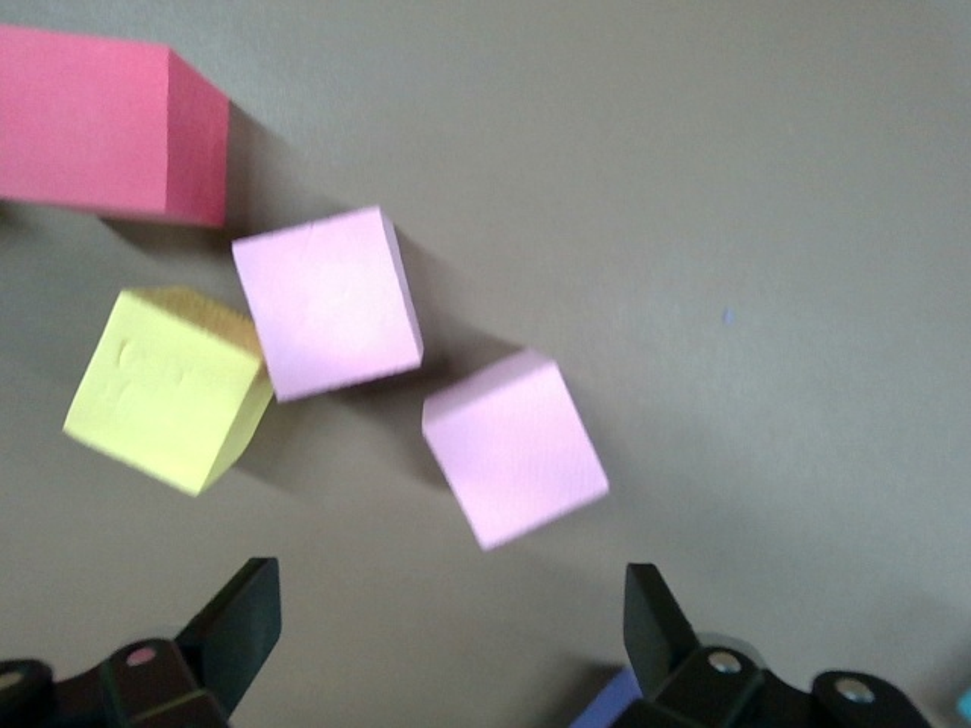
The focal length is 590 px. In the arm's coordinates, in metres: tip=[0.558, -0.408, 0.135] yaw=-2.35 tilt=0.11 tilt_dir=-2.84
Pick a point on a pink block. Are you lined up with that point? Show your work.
Pink block: pixel (504, 431)
Going straight down, the gripper lands at: (447, 497)
Error right in the image ≈ 0.023 m
Error up in the image ≈ 0.027 m
Image right, in the arm's axes = (cos(yaw), sin(yaw)) = (cos(-2.35), sin(-2.35)) = (-0.703, -0.711)
Image up, in the arm's axes = (-sin(yaw), cos(yaw)) = (0.711, -0.703)
Move = error right * image right + error up * image up = 0.023 * (-0.703, -0.711) + 0.027 * (0.711, -0.703) = (0.003, -0.035) m
Goal = tip + move = (0.558, -0.408) + (0.003, -0.035) = (0.561, -0.443) m
Length of the move = sqrt(0.003^2 + (-0.035)^2) = 0.035 m
Lined up (within 0.02 m)? 0.035 >= 0.02, so no
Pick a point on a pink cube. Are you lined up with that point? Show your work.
Pink cube: pixel (325, 287)
Going straight down, the gripper lands at: (447, 497)
Error right in the image ≈ -0.045 m
Error up in the image ≈ 0.086 m
Image right, in the arm's axes = (cos(yaw), sin(yaw)) = (cos(-2.35), sin(-2.35)) = (-0.703, -0.711)
Image up, in the arm's axes = (-sin(yaw), cos(yaw)) = (0.711, -0.703)
Move = error right * image right + error up * image up = -0.045 * (-0.703, -0.711) + 0.086 * (0.711, -0.703) = (0.093, -0.028) m
Goal = tip + move = (0.558, -0.408) + (0.093, -0.028) = (0.651, -0.436) m
Length of the move = sqrt(0.093^2 + (-0.028)^2) = 0.097 m
Lined up (within 0.02 m)? 0.097 >= 0.02, so no
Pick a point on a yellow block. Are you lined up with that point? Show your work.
Yellow block: pixel (173, 395)
Going straight down, the gripper lands at: (447, 497)
Error right in the image ≈ -0.106 m
Error up in the image ≈ 0.045 m
Image right, in the arm's axes = (cos(yaw), sin(yaw)) = (cos(-2.35), sin(-2.35)) = (-0.703, -0.711)
Image up, in the arm's axes = (-sin(yaw), cos(yaw)) = (0.711, -0.703)
Move = error right * image right + error up * image up = -0.106 * (-0.703, -0.711) + 0.045 * (0.711, -0.703) = (0.107, 0.044) m
Goal = tip + move = (0.558, -0.408) + (0.107, 0.044) = (0.665, -0.364) m
Length of the move = sqrt(0.107^2 + 0.044^2) = 0.116 m
Lined up (within 0.02 m)? 0.116 >= 0.02, so no
